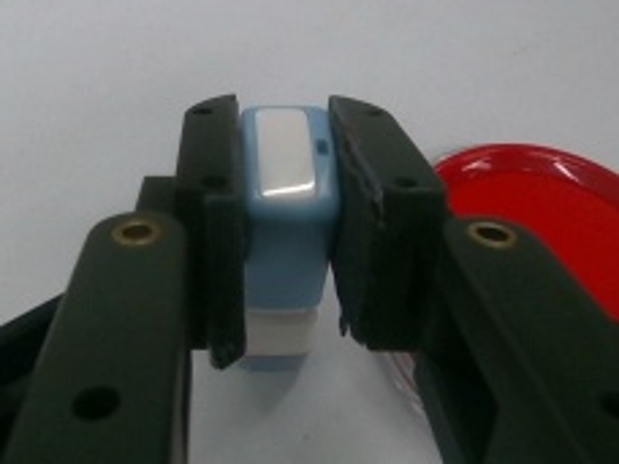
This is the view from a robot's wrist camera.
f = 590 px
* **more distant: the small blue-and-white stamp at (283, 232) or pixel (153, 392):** The small blue-and-white stamp at (283, 232)
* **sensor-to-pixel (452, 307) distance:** 3 inches
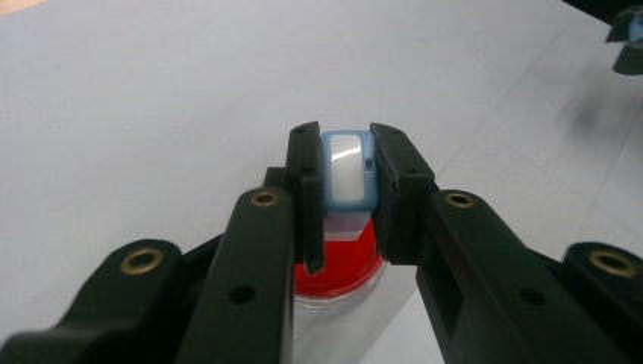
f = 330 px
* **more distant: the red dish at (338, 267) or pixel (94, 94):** Pixel (94, 94)
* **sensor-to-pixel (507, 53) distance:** 12 inches
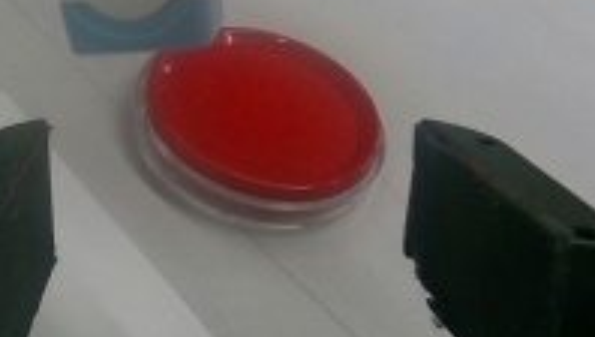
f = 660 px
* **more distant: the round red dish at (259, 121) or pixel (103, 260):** The round red dish at (259, 121)
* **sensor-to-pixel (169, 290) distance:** 7 inches
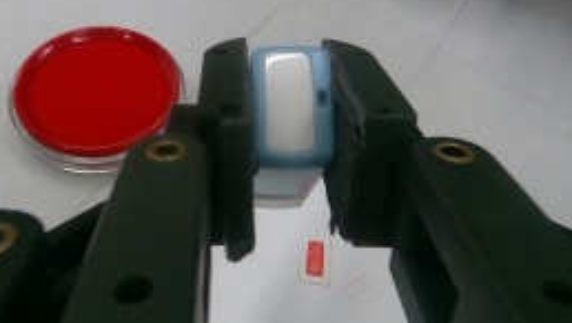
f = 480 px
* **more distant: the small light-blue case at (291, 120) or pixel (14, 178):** Pixel (14, 178)
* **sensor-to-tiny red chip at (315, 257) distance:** 8 inches
